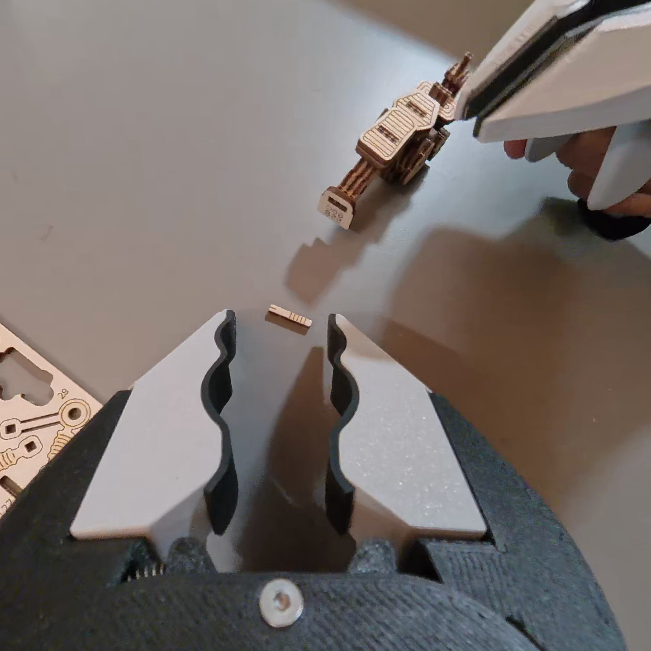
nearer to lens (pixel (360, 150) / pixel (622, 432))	pixel (360, 150)
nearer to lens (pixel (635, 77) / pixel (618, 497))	pixel (635, 77)
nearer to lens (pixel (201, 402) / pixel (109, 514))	pixel (109, 514)
